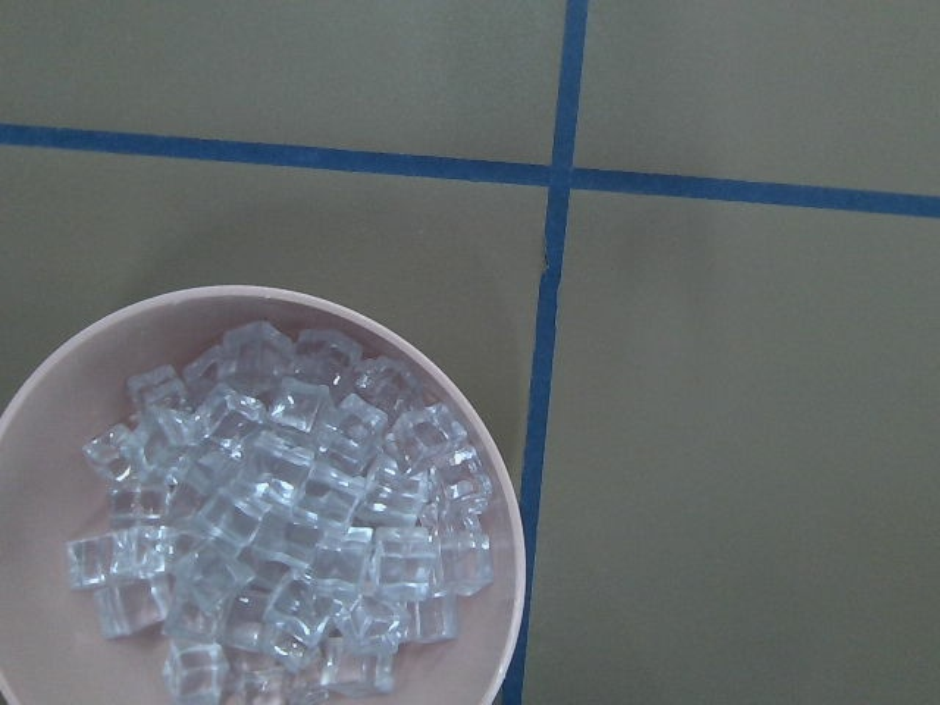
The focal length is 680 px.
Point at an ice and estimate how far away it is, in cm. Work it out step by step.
Pixel: (135, 605)
Endpoints: (98, 613), (169, 599)
Span in pixels = √((169 − 98)² + (613 − 599)²) = 72 px
Real span ≈ 3.0 cm
Distance from the camera = focal length × real span / span in pixels = 680 × 3.0 / 72 = 28.3 cm
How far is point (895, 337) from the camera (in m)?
0.326
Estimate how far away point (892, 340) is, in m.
0.326
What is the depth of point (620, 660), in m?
0.340
